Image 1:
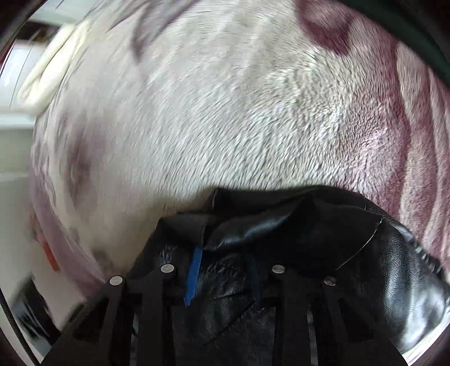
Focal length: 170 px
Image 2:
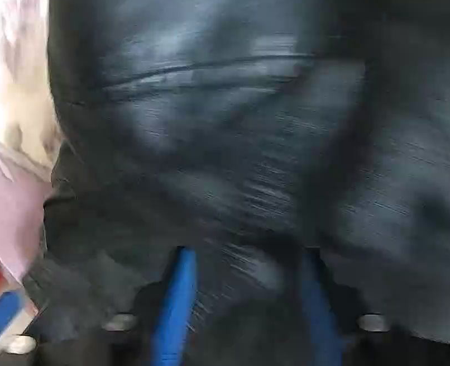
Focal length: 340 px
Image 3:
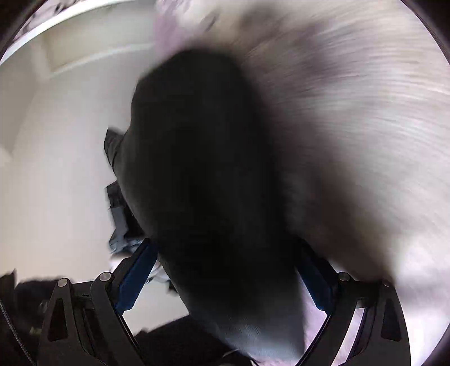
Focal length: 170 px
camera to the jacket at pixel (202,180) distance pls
4 inches
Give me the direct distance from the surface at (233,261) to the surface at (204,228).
1 inch
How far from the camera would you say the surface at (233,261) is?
4 inches
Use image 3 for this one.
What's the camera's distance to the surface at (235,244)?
4 inches
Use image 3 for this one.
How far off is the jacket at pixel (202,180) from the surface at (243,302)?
3 inches
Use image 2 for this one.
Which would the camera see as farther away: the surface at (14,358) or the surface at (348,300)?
The surface at (348,300)
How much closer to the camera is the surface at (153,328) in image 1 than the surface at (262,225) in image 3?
2 inches
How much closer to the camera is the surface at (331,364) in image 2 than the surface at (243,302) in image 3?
1 inch
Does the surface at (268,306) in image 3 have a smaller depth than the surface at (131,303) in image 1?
No
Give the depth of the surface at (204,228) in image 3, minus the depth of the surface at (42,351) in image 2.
1 inch
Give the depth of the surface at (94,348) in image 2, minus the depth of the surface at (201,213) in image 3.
-1 inch
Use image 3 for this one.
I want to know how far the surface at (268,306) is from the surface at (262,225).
2 inches
